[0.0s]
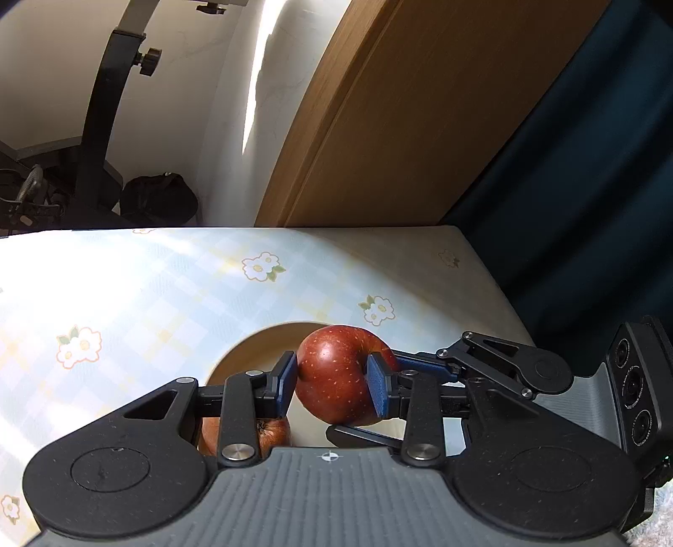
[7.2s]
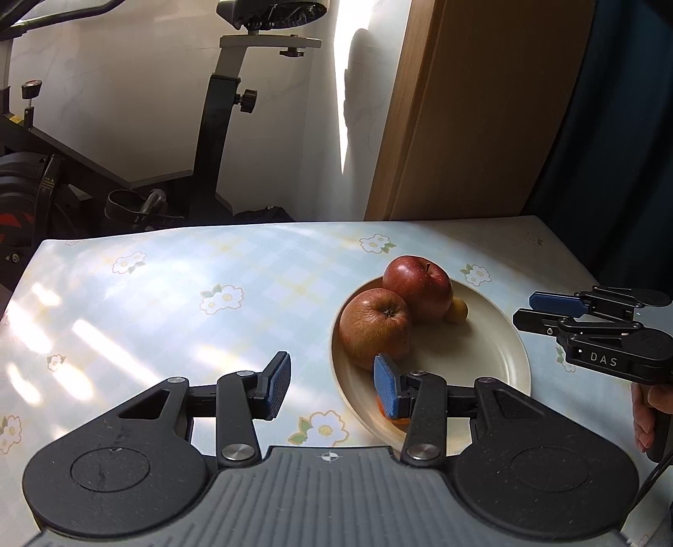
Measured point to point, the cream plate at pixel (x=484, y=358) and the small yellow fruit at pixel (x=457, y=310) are 5.7 centimetres apart.
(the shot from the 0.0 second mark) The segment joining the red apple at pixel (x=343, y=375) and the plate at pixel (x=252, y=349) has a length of 10.9 centimetres.
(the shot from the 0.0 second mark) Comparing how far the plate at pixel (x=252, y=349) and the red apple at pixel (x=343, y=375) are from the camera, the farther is the plate.
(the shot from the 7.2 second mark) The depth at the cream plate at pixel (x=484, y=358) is 28.6 centimetres.
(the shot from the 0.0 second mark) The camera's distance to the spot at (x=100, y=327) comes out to 20.2 centimetres.
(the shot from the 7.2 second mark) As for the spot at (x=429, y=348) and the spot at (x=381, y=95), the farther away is the spot at (x=381, y=95).
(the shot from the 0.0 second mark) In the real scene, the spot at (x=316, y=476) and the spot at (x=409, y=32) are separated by 32.2 centimetres, point to point.
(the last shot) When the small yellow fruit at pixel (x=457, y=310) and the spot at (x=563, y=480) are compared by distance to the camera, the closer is the spot at (x=563, y=480).
